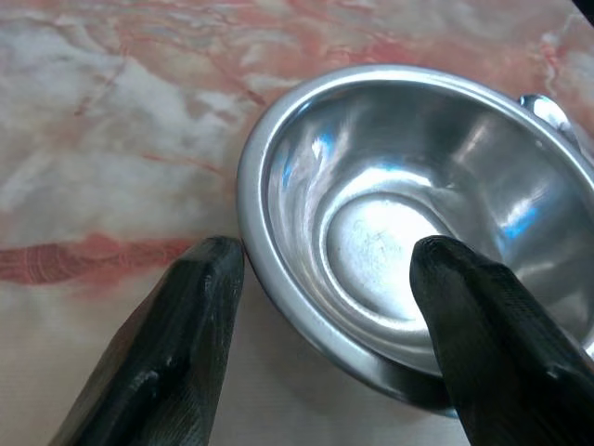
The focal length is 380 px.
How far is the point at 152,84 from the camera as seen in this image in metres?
0.187

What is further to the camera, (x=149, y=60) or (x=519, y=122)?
(x=149, y=60)

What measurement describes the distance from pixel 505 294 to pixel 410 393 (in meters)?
0.036

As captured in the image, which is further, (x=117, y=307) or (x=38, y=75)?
(x=38, y=75)

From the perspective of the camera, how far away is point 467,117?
0.148 m

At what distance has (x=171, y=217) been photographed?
148mm

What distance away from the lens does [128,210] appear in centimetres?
14.8

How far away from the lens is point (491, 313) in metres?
0.065

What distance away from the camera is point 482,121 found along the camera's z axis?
14.7cm

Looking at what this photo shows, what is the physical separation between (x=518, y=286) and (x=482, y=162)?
0.095m

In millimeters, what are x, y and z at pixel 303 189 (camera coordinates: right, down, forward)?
(1, -13, 142)

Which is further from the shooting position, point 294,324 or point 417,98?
point 417,98

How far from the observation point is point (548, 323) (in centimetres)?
6.1

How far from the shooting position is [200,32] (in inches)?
8.40

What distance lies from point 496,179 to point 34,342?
17.5cm

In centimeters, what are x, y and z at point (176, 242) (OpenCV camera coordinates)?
(-4.8, 0.8, 14.3)

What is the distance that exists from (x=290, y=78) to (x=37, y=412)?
177 millimetres

